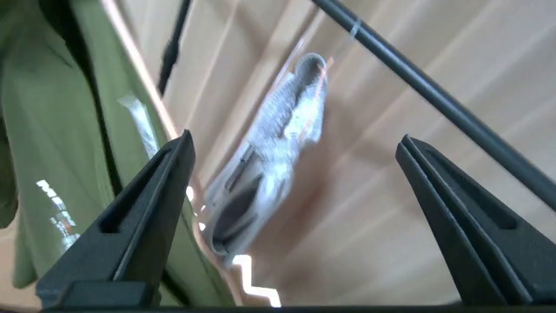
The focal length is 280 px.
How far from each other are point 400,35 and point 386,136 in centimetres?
21.9

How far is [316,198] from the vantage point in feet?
2.844

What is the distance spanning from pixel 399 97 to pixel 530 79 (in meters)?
0.208

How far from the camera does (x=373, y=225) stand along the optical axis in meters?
0.788

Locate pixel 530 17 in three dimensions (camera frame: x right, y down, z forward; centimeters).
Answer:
(38.9, -21.2, 43.5)

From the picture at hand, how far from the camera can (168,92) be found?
41.28 inches

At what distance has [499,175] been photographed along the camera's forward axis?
21.74 inches

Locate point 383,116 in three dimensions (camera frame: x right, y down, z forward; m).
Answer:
(0.241, -0.089, 0.638)

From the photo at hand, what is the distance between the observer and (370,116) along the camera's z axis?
2.151 feet

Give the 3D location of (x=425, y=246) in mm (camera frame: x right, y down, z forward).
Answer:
(380, 229, 722)

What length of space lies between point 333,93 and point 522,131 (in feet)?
1.205

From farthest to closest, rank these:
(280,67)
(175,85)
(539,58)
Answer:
(175,85) > (280,67) > (539,58)

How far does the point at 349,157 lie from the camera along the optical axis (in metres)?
0.737

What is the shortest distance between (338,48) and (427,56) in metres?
0.183

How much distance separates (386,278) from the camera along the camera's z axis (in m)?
0.835

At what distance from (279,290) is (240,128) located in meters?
0.737

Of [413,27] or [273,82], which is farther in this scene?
[273,82]

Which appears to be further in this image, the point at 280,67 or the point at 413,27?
the point at 280,67

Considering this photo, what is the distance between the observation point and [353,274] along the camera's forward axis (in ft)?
2.971

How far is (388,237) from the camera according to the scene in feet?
2.539

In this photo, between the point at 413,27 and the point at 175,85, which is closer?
the point at 413,27

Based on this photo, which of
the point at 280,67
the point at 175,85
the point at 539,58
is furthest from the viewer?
the point at 175,85

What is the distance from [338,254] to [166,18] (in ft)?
2.962
